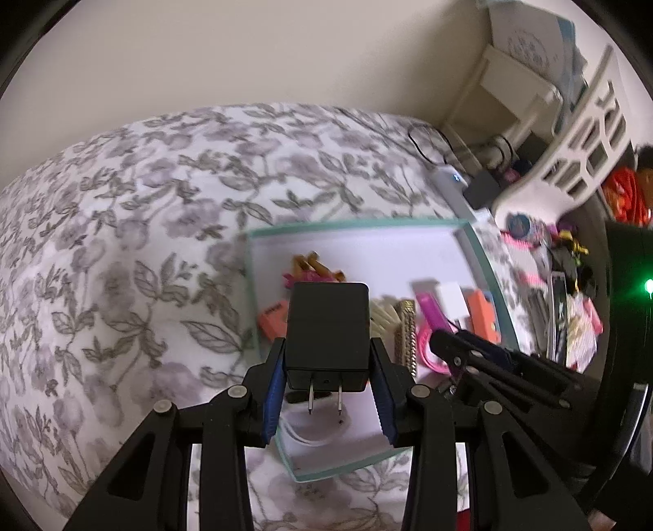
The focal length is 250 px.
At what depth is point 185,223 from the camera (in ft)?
0.853

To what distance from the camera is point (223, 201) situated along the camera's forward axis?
0.923 feet

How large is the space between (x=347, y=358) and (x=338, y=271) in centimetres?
14.8

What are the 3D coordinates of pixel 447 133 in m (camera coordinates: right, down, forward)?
(0.319, -0.385, 0.518)

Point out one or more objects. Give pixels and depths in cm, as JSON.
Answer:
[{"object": "black charger", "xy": [327, 331], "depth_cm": 11.7}]

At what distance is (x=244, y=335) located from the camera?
0.225 meters

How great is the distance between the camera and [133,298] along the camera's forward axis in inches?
8.33

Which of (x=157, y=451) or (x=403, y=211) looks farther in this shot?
(x=403, y=211)

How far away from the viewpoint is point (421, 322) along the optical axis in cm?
25.8

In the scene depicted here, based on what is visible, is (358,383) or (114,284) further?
(114,284)

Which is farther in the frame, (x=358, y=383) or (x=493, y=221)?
(x=493, y=221)

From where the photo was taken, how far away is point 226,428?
61 millimetres

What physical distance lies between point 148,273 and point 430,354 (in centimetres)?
31.8

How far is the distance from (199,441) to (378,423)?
190 millimetres

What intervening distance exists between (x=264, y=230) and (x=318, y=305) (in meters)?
0.143

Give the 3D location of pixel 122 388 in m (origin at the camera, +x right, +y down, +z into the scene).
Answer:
(-0.203, 0.107, 0.171)

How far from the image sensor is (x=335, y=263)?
0.271 m

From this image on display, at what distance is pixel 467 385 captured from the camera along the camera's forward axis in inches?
3.65
